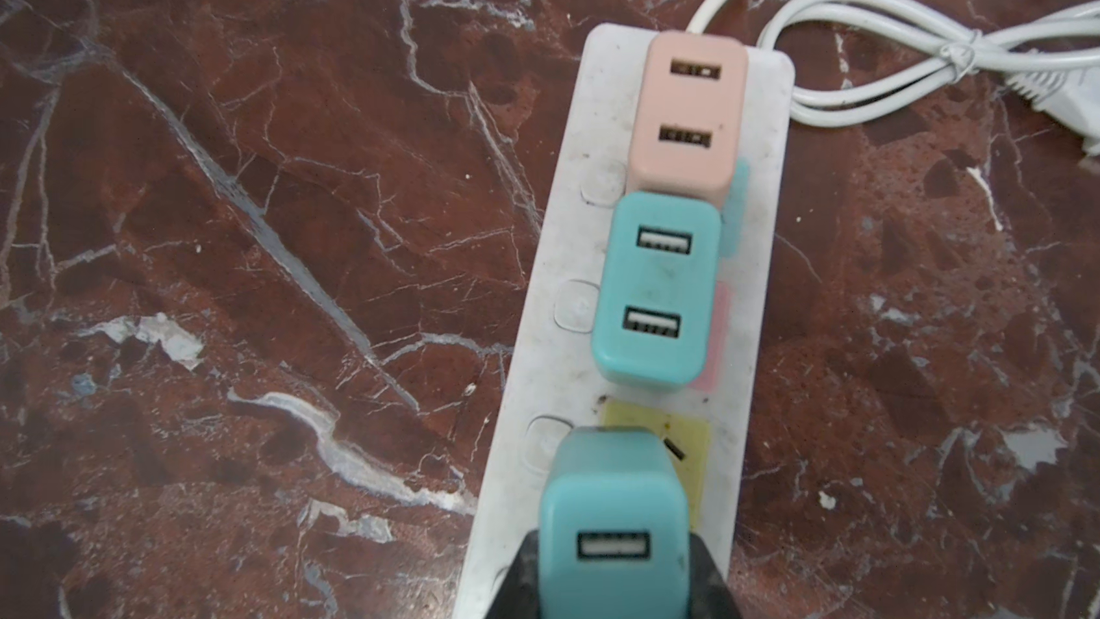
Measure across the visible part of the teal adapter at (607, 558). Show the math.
Real size ≈ 2.5 cm
Edges: (537, 558), (689, 558)
Size in the image = 689 - 537 = 152 px
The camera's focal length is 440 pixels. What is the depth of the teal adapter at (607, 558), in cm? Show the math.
Depth = focal length * real size / size in the image = 440 * 2.5 / 152 = 7.2 cm
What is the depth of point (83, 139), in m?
0.20
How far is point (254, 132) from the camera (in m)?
0.20
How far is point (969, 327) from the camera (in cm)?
17.0
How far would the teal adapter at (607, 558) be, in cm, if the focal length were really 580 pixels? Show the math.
Depth = focal length * real size / size in the image = 580 * 2.5 / 152 = 9.5 cm
